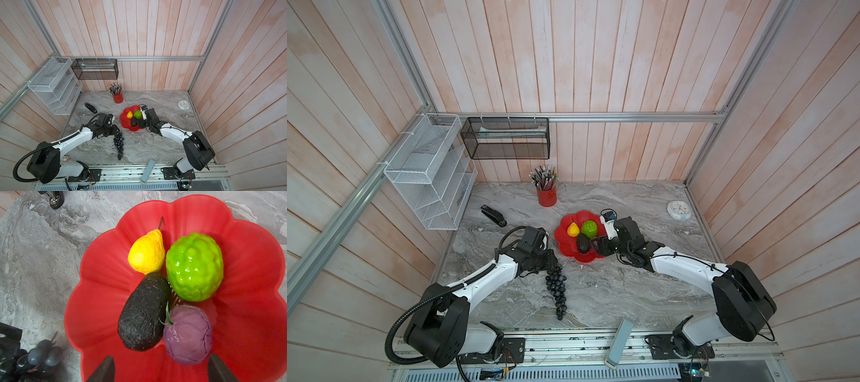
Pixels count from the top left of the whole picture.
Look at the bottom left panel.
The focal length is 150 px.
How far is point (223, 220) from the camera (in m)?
0.19
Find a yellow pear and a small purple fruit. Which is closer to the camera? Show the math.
Yellow pear: at (147, 256), depth ≈ 19.4 cm
Small purple fruit: at (187, 334), depth ≈ 14.1 cm
Compare the depths: 14.1 < 19.4
Answer: small purple fruit
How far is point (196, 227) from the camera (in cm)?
21.3
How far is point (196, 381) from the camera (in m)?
0.15
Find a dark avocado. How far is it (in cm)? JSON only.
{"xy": [144, 313], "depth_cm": 15.9}
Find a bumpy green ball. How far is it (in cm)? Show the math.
Pixel: (195, 267)
Edges: (189, 234), (200, 301)
Span in the image = √((200 − 189)² + (301 − 234)²) = 68 px
Physical span ≈ 7.1 cm
Distance = focal length × physical span / span in the image = 150 × 7.1 / 68 = 15.7 cm
